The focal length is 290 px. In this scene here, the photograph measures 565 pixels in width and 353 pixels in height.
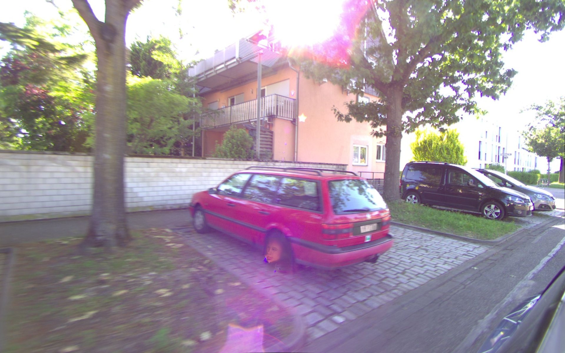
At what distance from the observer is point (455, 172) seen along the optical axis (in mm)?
10665

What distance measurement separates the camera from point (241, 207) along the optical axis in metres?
4.97

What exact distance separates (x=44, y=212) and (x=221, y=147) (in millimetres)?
7208

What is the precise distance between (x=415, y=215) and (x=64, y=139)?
18.1 m

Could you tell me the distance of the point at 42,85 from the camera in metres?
7.86

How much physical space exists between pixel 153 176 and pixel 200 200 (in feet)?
7.95

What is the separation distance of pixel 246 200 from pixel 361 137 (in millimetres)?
15653

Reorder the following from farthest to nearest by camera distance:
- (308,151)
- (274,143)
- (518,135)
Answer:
(518,135), (308,151), (274,143)

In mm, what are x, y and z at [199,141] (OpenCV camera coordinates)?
(-6329, -2404, 23483)

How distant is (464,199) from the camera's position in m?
10.4

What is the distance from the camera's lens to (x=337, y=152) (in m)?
17.5

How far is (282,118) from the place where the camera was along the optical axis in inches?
584

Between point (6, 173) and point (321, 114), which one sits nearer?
point (6, 173)

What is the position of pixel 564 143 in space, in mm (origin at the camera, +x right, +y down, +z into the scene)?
(30719, -3111, 31348)

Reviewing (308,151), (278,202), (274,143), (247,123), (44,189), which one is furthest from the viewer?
(247,123)

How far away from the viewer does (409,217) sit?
27.6ft

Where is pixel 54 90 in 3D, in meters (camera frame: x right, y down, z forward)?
(-5.45, -1.93, 7.11)

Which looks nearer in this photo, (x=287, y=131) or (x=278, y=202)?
(x=278, y=202)

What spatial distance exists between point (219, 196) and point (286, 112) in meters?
9.98

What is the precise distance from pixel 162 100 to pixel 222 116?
1068 centimetres

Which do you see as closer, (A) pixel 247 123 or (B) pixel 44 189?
(B) pixel 44 189

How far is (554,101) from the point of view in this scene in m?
42.0

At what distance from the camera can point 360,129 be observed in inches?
746
